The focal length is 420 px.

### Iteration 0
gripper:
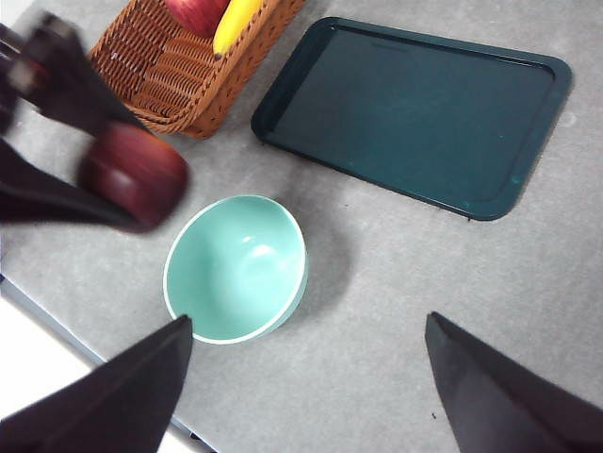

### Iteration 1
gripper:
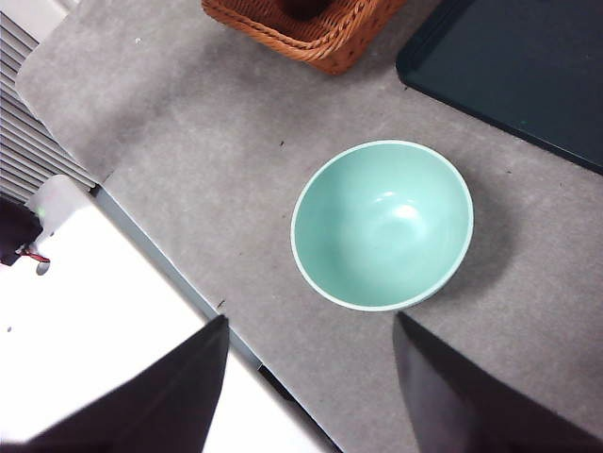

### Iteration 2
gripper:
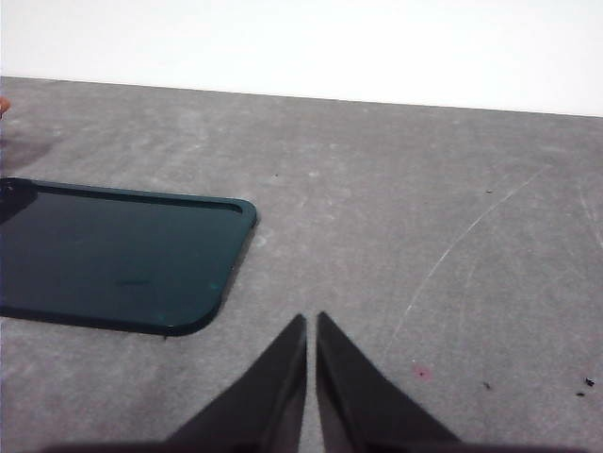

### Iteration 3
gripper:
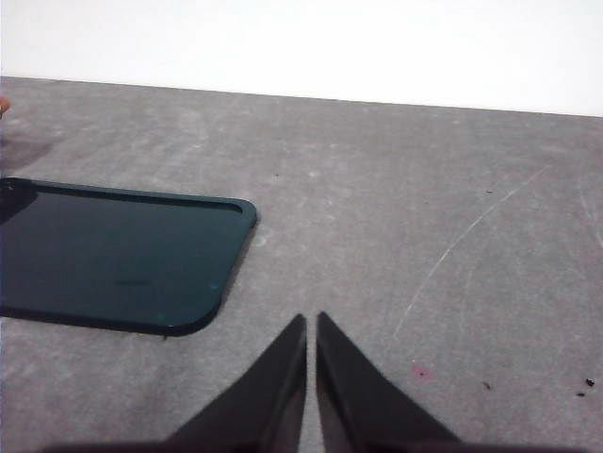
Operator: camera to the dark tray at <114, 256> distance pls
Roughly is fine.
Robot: approximately 13 inches
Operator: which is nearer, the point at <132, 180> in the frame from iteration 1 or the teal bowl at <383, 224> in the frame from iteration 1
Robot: the teal bowl at <383, 224> in the frame from iteration 1
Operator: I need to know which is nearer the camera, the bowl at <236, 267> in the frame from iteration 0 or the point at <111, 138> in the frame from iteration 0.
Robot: the point at <111, 138> in the frame from iteration 0
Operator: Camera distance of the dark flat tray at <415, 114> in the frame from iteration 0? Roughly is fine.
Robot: approximately 15 inches
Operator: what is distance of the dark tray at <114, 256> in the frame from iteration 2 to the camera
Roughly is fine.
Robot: approximately 13 inches
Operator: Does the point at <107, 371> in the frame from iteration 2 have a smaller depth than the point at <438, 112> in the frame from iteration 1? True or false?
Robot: true
